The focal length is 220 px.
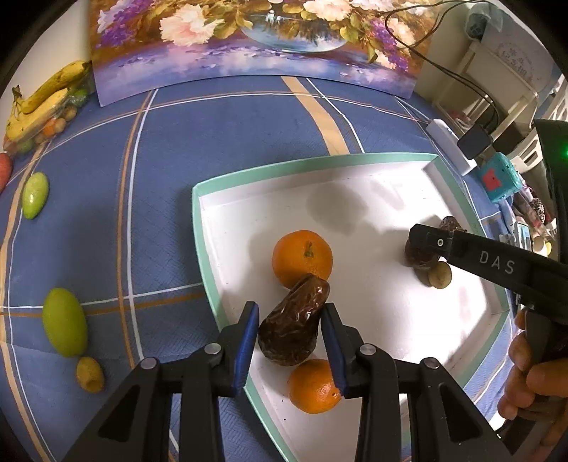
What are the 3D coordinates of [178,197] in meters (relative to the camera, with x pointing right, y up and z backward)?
(-0.085, 0.041, -0.153)

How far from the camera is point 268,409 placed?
0.11m

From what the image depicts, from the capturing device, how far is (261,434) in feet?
0.35

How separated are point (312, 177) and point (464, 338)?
0.23 meters

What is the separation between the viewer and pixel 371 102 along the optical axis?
0.28 meters

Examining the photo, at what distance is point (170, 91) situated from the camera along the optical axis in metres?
0.20

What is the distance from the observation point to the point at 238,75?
0.24 m

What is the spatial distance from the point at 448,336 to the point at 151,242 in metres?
0.27

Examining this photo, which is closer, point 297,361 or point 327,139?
point 297,361

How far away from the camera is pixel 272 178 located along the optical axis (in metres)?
0.16

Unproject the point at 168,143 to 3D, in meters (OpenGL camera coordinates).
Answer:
(-0.115, 0.102, -0.169)

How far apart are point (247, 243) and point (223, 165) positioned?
7.5 cm

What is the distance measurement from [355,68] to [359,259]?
342 millimetres

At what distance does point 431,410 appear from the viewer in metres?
0.04

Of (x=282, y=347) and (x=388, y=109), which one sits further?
(x=388, y=109)

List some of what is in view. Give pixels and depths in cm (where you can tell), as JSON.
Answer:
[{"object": "white tray", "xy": [355, 160], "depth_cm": 17.7}, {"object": "dark wrinkled avocado", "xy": [293, 322], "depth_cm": 9.9}, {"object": "flower painting", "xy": [249, 43]}]

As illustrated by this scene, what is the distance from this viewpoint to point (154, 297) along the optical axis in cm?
12.6
